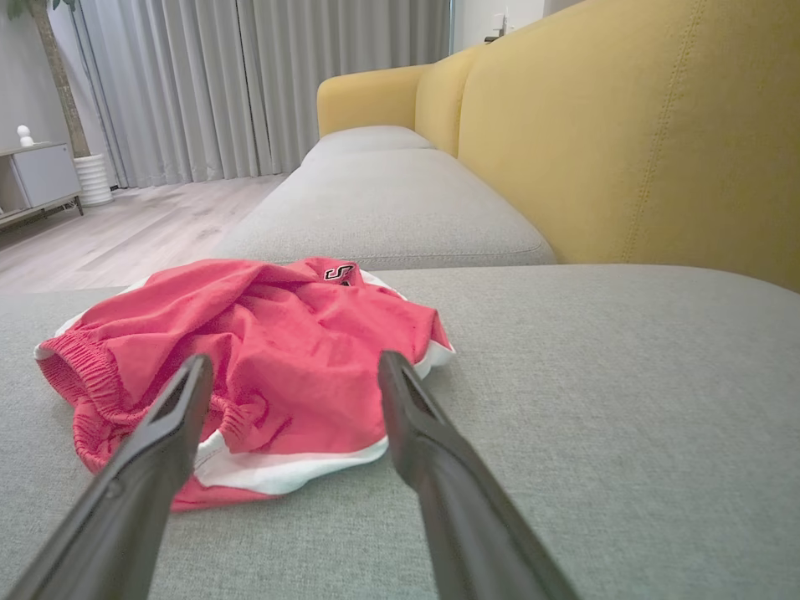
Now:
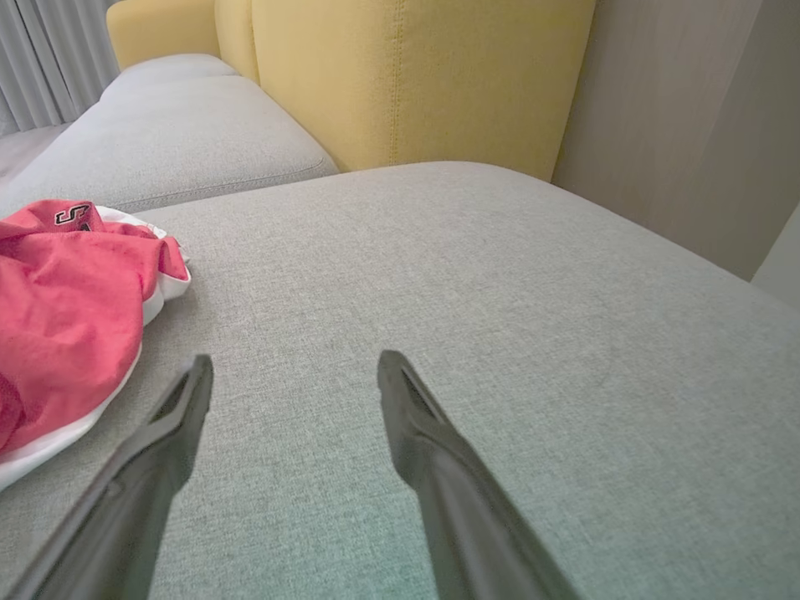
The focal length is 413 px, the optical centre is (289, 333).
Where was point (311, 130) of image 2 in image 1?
[519, 211]
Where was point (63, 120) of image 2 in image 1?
[260, 173]
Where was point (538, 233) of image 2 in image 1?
out of view
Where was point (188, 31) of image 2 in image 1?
[388, 105]
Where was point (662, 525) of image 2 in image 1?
out of view
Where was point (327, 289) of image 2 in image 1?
[602, 396]
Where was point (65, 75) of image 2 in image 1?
[271, 136]
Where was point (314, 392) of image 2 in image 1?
[607, 511]
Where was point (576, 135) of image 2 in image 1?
out of view
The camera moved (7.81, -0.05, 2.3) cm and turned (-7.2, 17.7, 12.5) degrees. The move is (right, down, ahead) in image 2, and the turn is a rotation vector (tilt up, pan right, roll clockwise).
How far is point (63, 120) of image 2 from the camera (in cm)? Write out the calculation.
Match in image 1: (260, 173)
Lens distortion: small
Without the rotation = (260, 173) rotated by (7.2, -17.7, -12.5) degrees = (72, 119)
Shift in x = 72 - 63 = 9 px, too small to triangulate
Depth by eye ≈ 314.8 cm
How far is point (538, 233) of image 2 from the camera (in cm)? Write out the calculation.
Match in image 1: out of view, so can't triangulate
Depth by eye ≈ 29.8 cm
